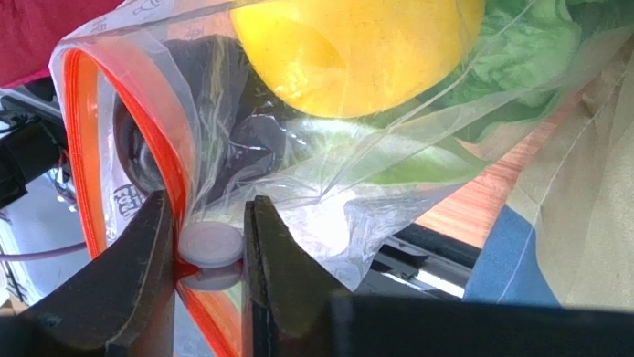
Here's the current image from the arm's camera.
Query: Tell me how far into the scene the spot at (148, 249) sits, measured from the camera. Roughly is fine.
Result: around 4 inches
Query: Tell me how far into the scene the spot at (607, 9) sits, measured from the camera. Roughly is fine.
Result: around 8 inches
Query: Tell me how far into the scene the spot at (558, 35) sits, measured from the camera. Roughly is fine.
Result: around 8 inches
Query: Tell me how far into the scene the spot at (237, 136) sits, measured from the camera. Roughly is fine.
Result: around 5 inches
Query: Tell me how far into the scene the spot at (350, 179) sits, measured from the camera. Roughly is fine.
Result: around 6 inches
